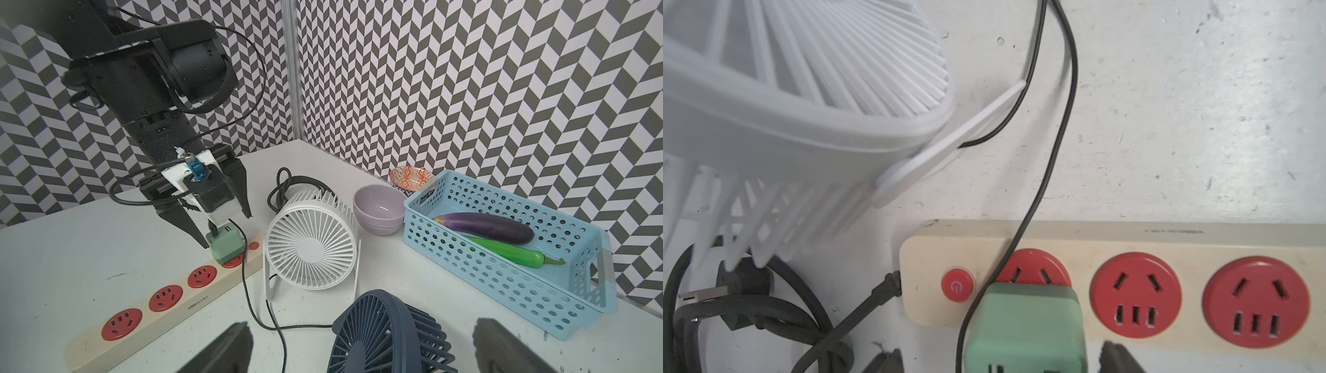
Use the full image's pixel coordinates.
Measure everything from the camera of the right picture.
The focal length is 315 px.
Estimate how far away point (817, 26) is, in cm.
8.6
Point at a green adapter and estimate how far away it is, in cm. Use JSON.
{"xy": [1025, 338], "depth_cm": 10.2}
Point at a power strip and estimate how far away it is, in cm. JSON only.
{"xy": [1177, 239], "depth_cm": 12.8}
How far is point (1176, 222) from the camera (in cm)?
15.0
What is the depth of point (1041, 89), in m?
0.16
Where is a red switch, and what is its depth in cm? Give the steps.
Location: (958, 284)
Endpoints: (945, 272), (969, 296)
Span in the image = √((969 - 945)² + (296 - 272)²) = 34 px
Actual span ≈ 1.5 cm
Distance = focal length × actual span / span in the image = 315 × 1.5 / 34 = 13.9 cm
